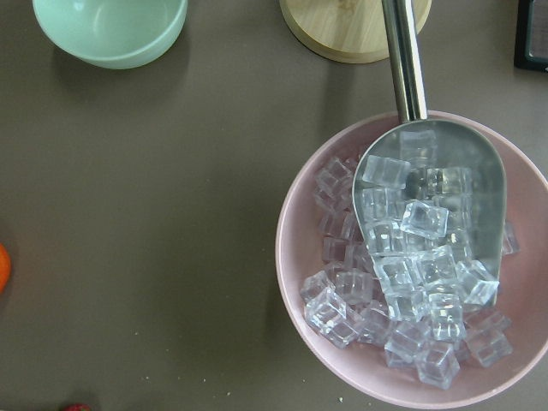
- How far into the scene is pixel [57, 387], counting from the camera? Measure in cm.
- 35.3 centimeters
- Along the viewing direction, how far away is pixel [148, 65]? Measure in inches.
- 15.4 inches
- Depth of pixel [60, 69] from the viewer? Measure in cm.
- 39.1 centimeters
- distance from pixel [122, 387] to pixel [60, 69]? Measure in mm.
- 309 millimeters
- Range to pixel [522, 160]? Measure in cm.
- 27.4 centimeters
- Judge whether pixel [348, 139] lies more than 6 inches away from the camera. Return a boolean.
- True
